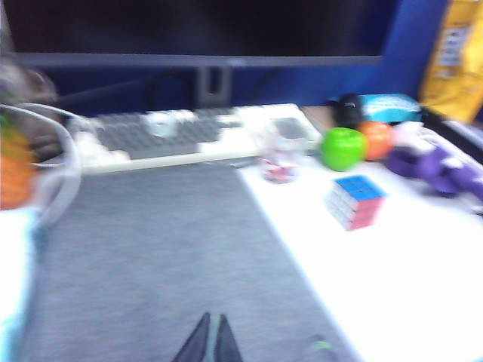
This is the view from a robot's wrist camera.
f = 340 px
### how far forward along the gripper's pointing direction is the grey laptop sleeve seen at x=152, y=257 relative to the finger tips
Around 236 millimetres to go.

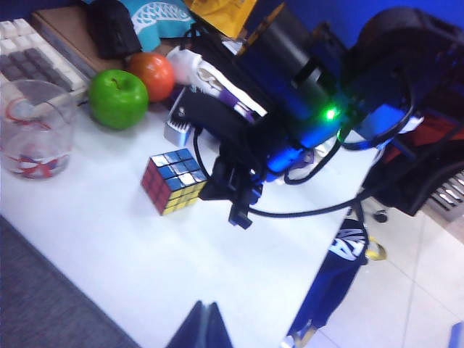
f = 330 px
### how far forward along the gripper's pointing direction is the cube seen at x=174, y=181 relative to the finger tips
Around 281 millimetres to go.

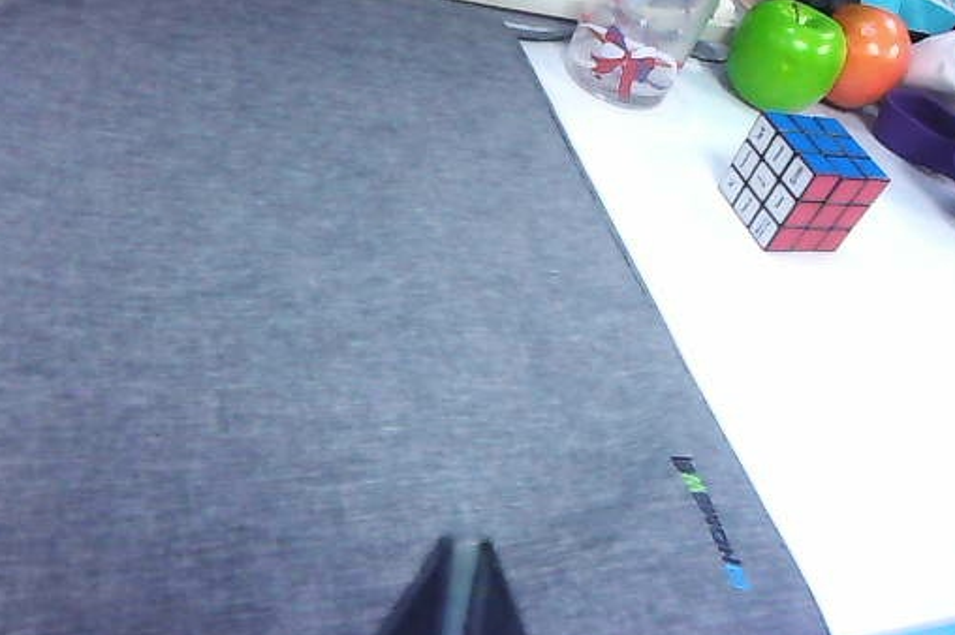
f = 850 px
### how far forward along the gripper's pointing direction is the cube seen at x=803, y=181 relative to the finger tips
Around 343 millimetres to go.

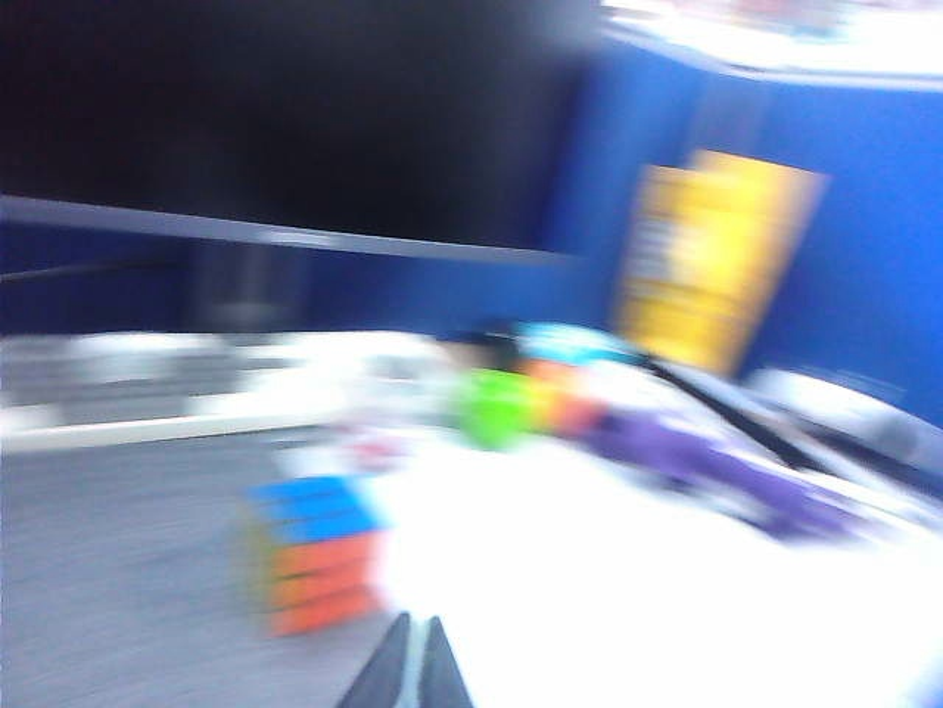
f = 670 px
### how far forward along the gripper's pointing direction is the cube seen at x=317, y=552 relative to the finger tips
Around 181 millimetres to go.

